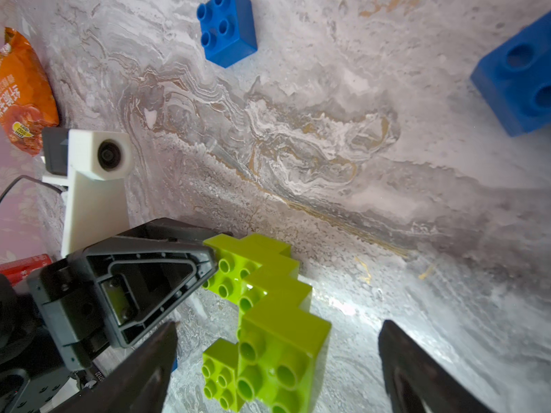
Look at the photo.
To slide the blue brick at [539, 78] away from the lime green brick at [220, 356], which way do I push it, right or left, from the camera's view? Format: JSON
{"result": "right"}
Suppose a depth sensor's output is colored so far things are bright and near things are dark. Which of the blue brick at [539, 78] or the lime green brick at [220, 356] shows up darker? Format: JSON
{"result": "the blue brick"}
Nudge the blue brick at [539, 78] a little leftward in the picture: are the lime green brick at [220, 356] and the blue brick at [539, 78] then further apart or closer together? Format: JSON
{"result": "closer together"}
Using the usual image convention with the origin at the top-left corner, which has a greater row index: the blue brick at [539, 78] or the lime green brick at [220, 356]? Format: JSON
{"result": "the lime green brick"}
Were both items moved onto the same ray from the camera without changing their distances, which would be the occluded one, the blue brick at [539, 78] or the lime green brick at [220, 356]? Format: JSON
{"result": "the lime green brick"}
